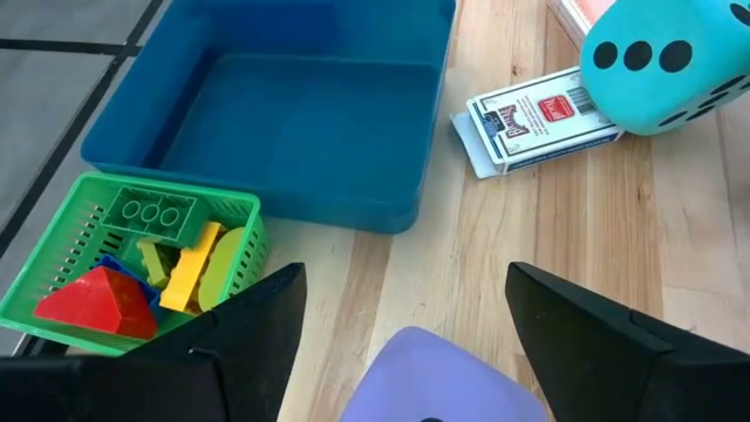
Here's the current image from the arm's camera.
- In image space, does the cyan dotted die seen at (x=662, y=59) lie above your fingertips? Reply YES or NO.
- YES
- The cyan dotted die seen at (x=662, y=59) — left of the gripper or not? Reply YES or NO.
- NO
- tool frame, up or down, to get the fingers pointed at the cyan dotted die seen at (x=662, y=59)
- up
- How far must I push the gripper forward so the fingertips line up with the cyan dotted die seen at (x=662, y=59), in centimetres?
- 13.9 centimetres
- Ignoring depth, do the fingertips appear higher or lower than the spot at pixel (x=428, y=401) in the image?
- higher
